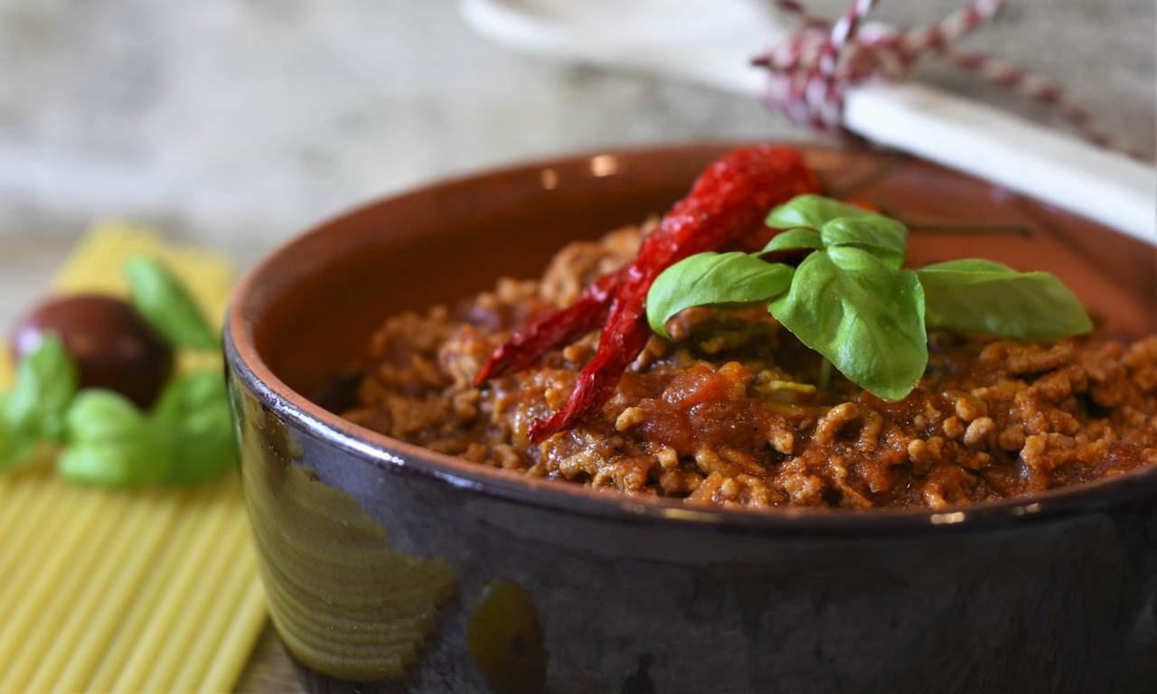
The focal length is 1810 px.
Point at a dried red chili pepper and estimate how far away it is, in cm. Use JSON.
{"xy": [628, 288], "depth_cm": 26.4}
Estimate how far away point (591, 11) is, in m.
0.367
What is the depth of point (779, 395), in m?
0.246
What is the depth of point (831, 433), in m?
0.238
